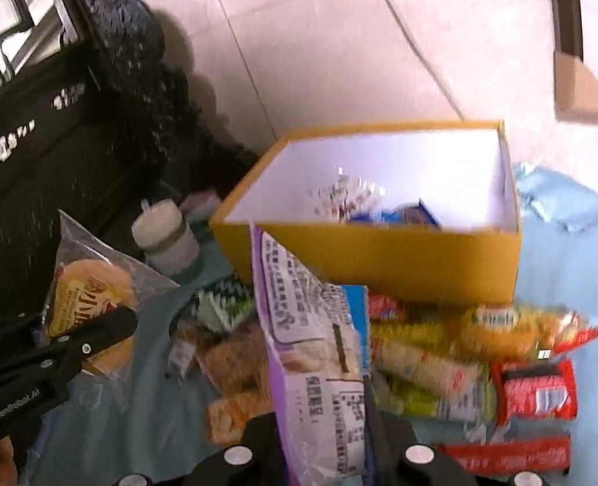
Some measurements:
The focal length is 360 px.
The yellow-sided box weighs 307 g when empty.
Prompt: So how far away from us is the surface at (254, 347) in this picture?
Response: around 36.8cm

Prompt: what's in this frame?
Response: A gripper holds a purple and white package over a blue-green cloth covered in packaged snacks, with an open yellow box behind them and another gripper holding a wrapped snack on the left.

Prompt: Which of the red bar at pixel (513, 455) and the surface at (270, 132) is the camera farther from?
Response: the surface at (270, 132)

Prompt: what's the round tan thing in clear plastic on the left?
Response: A wrapped snack, like a flat cake or bread

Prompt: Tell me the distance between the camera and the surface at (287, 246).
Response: around 36.8cm

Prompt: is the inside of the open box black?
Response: No, it's white.

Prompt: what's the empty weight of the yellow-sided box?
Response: 307 g

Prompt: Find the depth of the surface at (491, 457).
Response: around 21.4cm

